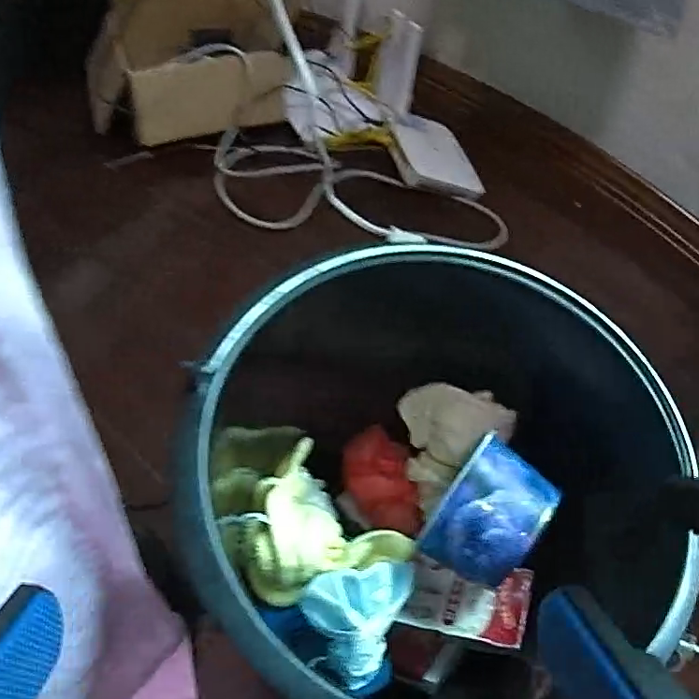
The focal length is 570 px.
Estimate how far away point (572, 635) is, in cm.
9.1
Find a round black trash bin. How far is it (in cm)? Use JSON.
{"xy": [619, 369], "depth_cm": 26.2}
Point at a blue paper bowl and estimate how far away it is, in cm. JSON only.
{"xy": [489, 509], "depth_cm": 27.6}
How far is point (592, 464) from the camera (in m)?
0.30
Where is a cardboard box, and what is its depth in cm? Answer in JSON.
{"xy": [182, 79], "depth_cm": 59.4}
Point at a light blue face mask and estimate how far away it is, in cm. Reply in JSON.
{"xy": [355, 612], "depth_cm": 29.5}
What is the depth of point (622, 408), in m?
0.27
